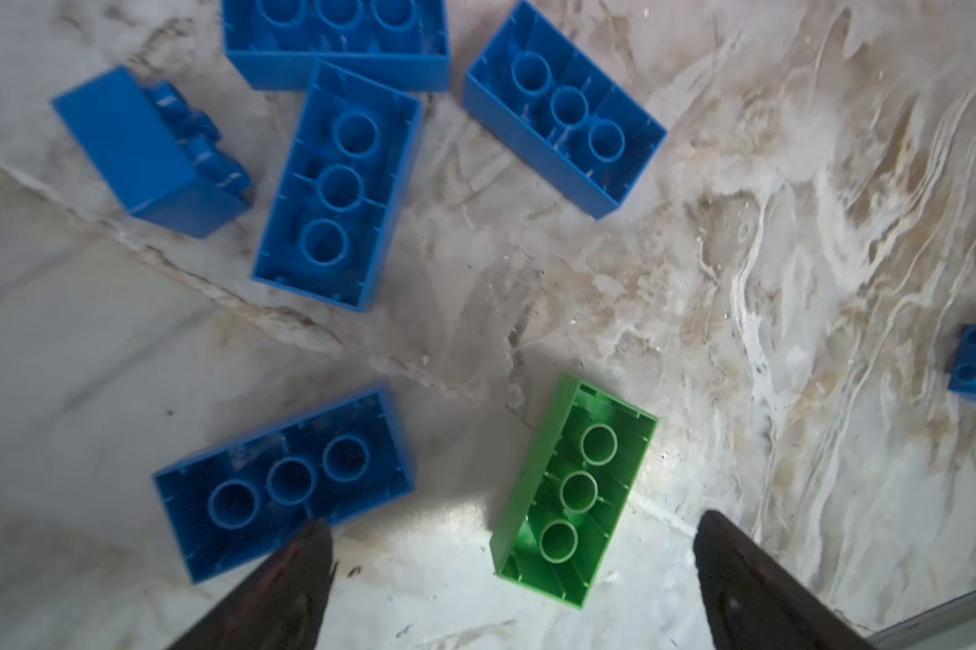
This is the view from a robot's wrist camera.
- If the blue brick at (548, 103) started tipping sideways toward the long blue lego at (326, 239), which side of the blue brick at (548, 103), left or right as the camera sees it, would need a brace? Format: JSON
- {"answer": "left"}
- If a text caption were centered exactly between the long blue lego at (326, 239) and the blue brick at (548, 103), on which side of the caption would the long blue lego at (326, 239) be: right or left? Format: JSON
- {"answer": "left"}
